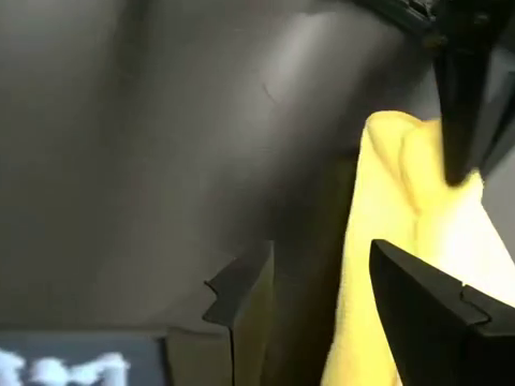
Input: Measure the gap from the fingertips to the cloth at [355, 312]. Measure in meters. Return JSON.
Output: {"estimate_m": 0.053}
